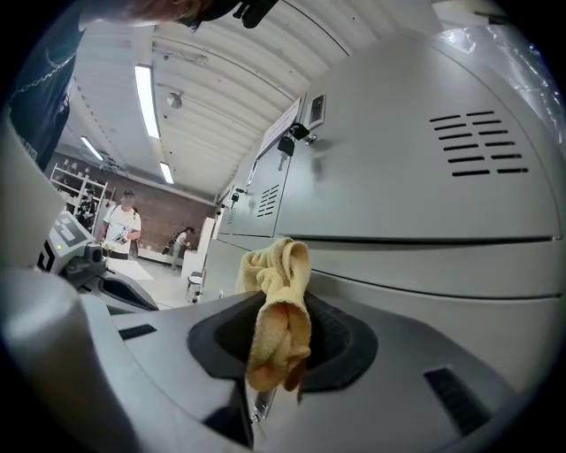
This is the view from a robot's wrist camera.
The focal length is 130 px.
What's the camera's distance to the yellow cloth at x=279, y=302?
8.3 cm.
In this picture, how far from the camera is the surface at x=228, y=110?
135.7 cm.
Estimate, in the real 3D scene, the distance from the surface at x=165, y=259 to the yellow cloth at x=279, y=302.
569.7 cm.
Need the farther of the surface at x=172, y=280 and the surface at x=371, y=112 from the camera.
The surface at x=172, y=280.
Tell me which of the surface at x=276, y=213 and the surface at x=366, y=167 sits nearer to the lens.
The surface at x=366, y=167.
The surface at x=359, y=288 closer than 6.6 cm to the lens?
No.
